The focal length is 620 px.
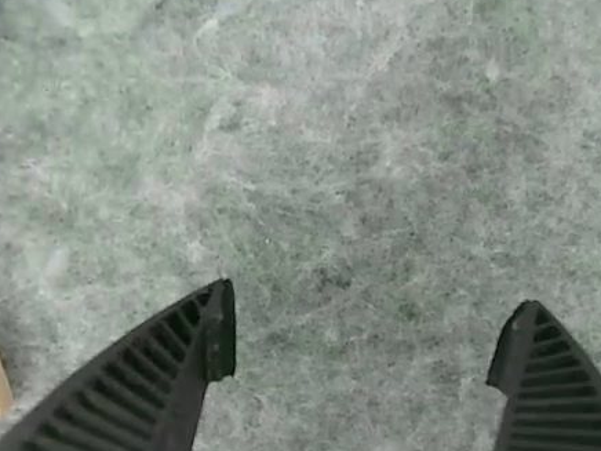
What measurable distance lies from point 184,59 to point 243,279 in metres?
0.055

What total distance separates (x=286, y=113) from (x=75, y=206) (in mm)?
56

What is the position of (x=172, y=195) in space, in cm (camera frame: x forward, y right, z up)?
(14.9, -3.1, 0.7)

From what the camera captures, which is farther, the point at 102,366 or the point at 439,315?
the point at 439,315

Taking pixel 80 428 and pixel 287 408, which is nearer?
pixel 80 428

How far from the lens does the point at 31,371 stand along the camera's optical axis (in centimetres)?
14.5

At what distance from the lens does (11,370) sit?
0.475 ft

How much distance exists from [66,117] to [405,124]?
83 mm

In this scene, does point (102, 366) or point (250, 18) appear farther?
point (250, 18)

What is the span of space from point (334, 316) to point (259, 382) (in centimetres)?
2.4

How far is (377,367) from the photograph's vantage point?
0.156 metres

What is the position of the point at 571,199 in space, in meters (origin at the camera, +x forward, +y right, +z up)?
(0.162, 0.067, 0.007)

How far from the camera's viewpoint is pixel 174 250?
0.489 feet

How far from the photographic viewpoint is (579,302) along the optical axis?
16.2 centimetres

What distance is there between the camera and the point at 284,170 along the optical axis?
0.152 meters

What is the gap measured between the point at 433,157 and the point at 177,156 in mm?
63

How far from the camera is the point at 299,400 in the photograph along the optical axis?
0.153m

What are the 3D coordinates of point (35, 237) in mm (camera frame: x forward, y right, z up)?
(145, -63, -3)

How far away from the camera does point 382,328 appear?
15.6 cm

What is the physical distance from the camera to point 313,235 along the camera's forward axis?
0.503 ft

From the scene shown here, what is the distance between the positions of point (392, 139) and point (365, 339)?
49 mm
